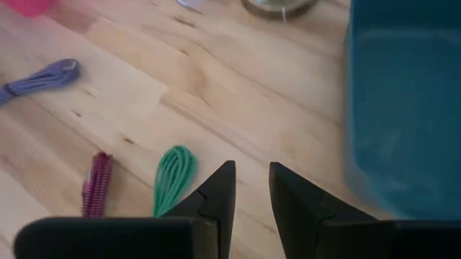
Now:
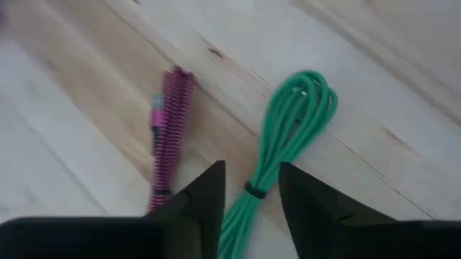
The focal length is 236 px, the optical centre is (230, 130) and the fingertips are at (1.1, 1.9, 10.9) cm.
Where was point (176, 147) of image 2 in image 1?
[99, 204]
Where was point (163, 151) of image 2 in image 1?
[88, 208]
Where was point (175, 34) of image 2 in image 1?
[102, 132]
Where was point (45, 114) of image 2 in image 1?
out of view
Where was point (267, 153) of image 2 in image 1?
[157, 197]
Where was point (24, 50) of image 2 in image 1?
out of view
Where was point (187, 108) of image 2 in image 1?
[107, 177]
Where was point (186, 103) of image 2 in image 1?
[106, 174]
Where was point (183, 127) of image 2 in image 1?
[104, 190]
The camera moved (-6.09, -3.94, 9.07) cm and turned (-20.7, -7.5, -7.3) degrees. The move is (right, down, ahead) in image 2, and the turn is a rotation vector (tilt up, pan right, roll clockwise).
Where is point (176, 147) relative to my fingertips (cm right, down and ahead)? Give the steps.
In image 1: (99, 204)
Lens distortion: small
Corrected for the turn = (99, 204) rotated by (20.7, 7.5, 7.3) degrees = (138, 101)
Shift in y = 101 - 147 = -46 px
Pixels from centre = 101 - 130 = -29 px
Depth = (focal length × move down - pixels from centre × move ahead) / shift = (236 × (-3.94) - (-29) × 9.07) / (-46) = (-929.84 - (-263.03)) / (-46) = -666.81 / (-46) = 14.5 cm
Right of the camera = (x - centre x) × depth / focal length = (176 - 230) × 14.5 / 236 = -3.3 cm
Down from the camera = (y - centre y) × depth / focal length = (147 - 130) × 14.5 / 236 = 1.0 cm
Offset = (right, down, depth) - fingertips = (-3.3, 1.0, 14.5) - (1.1, 1.9, 10.9) = (-4.4, -0.9, 3.6) cm
If I closed now, would that point be between the fingertips? no
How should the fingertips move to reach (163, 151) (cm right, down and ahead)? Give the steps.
In image 1: (88, 208)
Lens distortion: small
Corrected for the turn = (88, 208) rotated by (20.7, 7.5, 7.3) degrees = (129, 103)
Shift in y = 103 - 151 = -48 px
Pixels from centre = 103 - 130 = -27 px
Depth = (focal length × move down - pixels from centre × move ahead) / shift = (236 × (-3.94) - (-27) × 9.07) / (-48) = (-929.84 - (-244.89)) / (-48) = -684.95 / (-48) = 14.3 cm
Right of the camera = (x - centre x) × depth / focal length = (163 - 230) × 14.3 / 236 = -4.1 cm
Down from the camera = (y - centre y) × depth / focal length = (151 - 130) × 14.3 / 236 = 1.3 cm
Offset = (right, down, depth) - fingertips = (-4.1, 1.3, 14.3) - (1.1, 1.9, 10.9) = (-5.2, -0.6, 3.4) cm
If I closed now, would that point be between the fingertips? no
